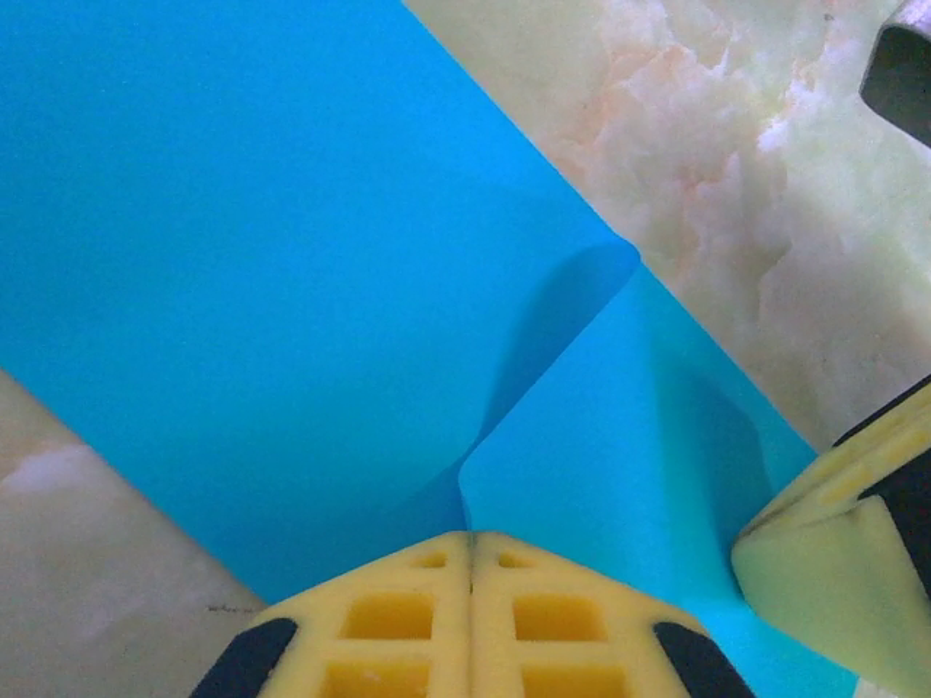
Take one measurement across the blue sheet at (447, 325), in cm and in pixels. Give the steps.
Real size ~ 9.9 cm
Edges: (229, 566), (571, 189)
Apparent size = sqrt((571 - 229)**2 + (566 - 189)**2) = 509 px
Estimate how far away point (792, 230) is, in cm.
15.2
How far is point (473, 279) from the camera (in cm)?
11.3
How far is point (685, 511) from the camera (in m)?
0.118
